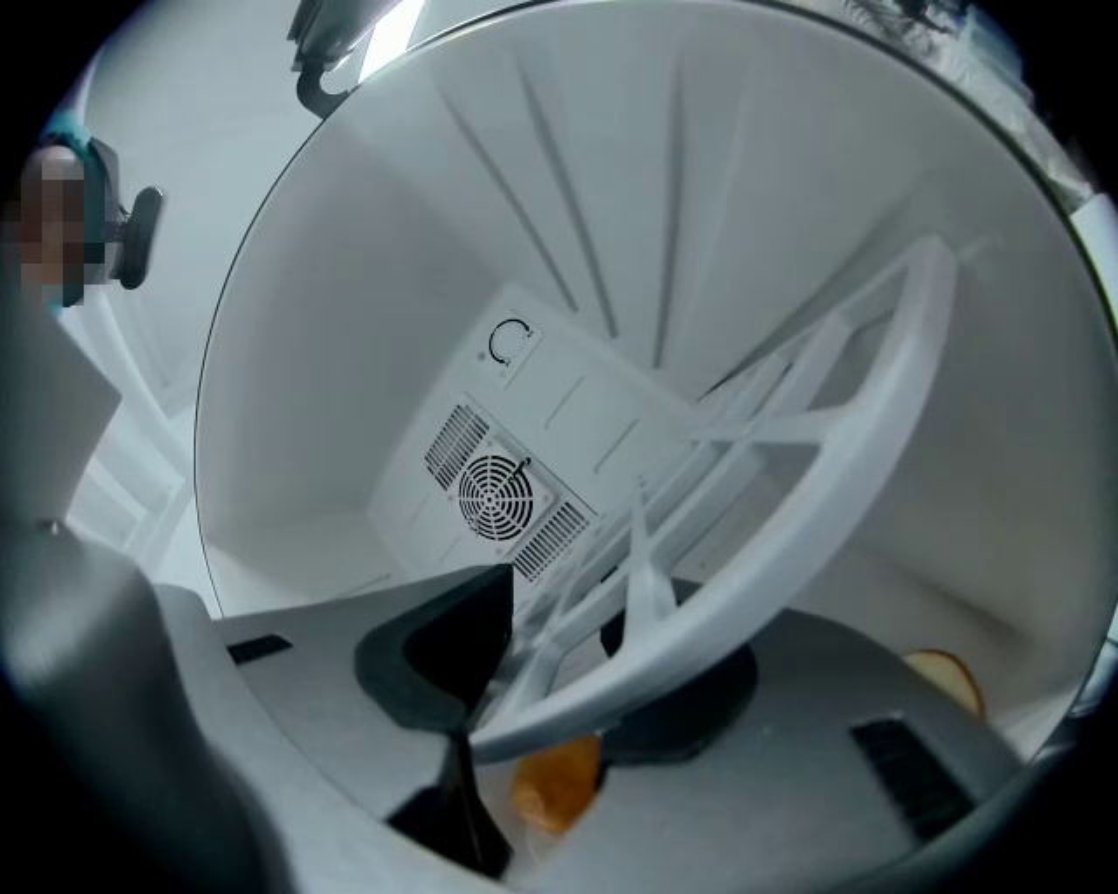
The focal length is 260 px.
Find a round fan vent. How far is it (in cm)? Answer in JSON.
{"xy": [493, 493], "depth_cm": 22.9}
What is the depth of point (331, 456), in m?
0.217
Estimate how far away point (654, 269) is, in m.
0.083
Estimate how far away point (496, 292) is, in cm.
23.9
